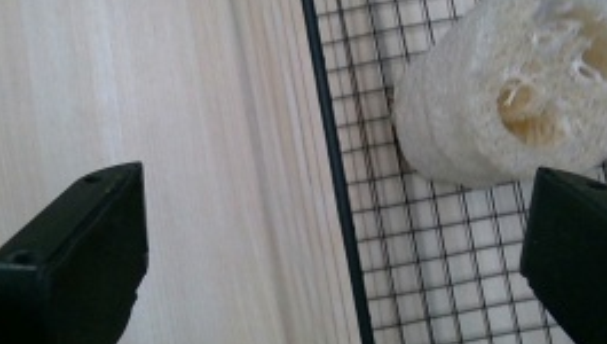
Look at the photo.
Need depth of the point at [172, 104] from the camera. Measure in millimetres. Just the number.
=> 232
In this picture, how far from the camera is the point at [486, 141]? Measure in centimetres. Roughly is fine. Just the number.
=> 15
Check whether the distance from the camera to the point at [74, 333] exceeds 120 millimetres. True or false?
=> false
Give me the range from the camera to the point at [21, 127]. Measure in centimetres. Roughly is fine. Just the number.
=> 23
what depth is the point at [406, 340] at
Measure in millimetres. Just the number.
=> 229
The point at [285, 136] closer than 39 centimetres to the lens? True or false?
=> true
